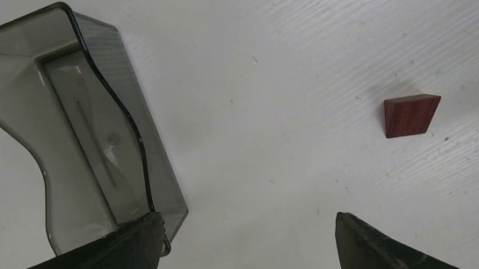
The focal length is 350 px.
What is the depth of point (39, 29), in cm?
20.1
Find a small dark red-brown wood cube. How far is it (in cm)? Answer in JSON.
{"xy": [409, 115], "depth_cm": 23.4}
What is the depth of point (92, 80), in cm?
25.7
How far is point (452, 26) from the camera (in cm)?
23.2
